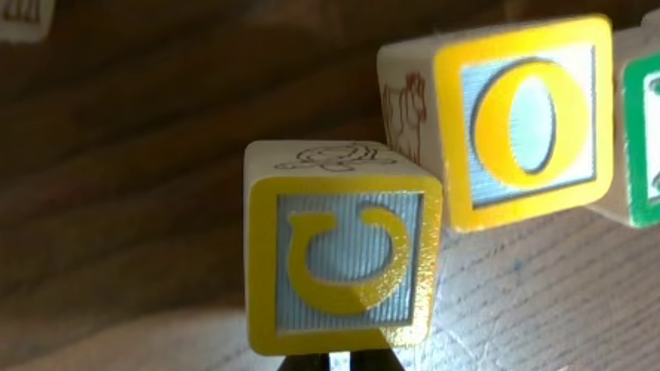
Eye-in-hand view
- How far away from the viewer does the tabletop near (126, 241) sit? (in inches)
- 3.8 inches.
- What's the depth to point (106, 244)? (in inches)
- 3.8 inches.
